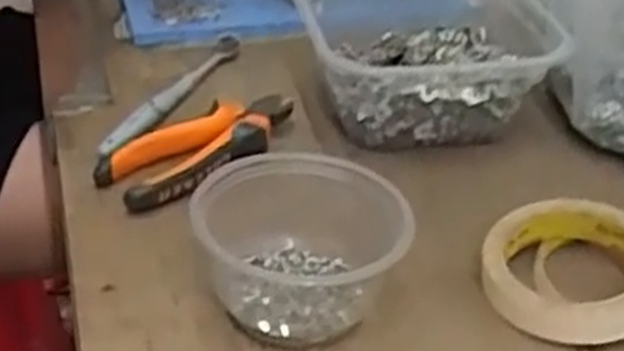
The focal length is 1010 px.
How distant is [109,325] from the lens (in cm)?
55.1

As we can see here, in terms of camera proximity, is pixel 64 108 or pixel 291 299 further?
pixel 64 108

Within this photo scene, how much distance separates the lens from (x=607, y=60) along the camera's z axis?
0.70 meters

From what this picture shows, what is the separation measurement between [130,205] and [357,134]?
6.54 inches

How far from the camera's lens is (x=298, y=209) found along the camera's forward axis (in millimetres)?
619

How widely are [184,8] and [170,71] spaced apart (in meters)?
0.09

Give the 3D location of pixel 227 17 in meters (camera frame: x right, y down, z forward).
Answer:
(-0.072, -0.134, 0.852)

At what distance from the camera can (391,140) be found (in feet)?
2.26

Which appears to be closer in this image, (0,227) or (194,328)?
(194,328)

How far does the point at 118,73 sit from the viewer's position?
0.74 meters

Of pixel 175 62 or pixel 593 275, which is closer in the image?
pixel 593 275

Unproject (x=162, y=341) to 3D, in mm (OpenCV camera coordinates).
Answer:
(-80, 88, 533)

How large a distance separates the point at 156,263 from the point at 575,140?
0.32 m

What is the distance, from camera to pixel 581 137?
27.98 inches

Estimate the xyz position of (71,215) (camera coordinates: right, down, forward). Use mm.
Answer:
(-145, 24, 601)

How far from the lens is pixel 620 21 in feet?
2.34

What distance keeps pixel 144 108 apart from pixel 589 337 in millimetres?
332

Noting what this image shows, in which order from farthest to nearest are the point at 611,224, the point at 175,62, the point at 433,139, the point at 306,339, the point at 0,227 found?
the point at 0,227 > the point at 175,62 > the point at 433,139 > the point at 611,224 > the point at 306,339

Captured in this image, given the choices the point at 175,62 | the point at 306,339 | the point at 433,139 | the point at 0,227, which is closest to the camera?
the point at 306,339

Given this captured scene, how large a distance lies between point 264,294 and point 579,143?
0.934 ft

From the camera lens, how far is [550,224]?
1.966 feet

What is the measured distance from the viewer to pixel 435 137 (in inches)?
27.19
